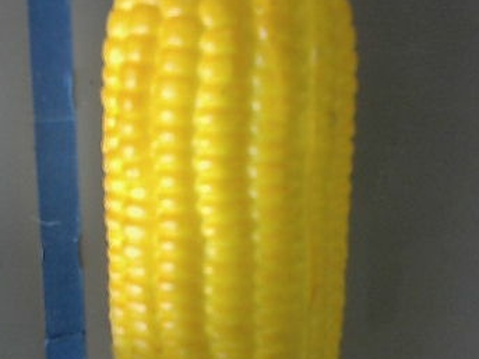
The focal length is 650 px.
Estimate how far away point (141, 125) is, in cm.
12.0
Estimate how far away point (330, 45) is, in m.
0.117
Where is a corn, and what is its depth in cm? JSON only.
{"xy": [231, 70], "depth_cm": 11.3}
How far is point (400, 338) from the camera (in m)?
0.172
